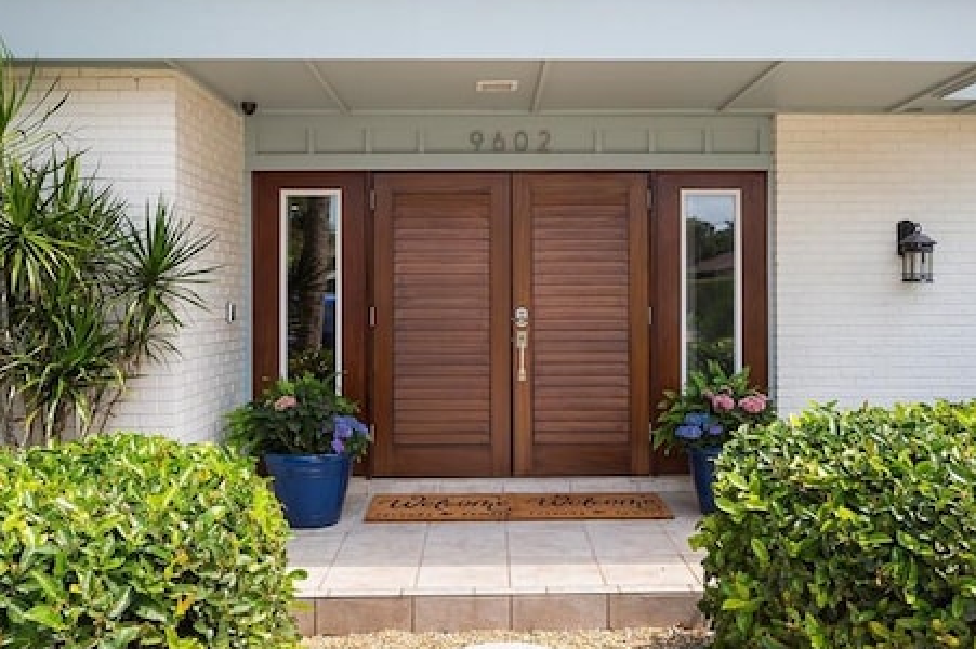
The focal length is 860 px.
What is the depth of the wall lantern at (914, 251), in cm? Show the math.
Edge pixels: (912, 220), (912, 283)
Physical size ≈ 39.2 cm
Apparent size = 283 − 220 = 63 px
Depth = focal length × physical size ÷ apparent size = 860 × 39.2 ÷ 63 = 535.1 cm
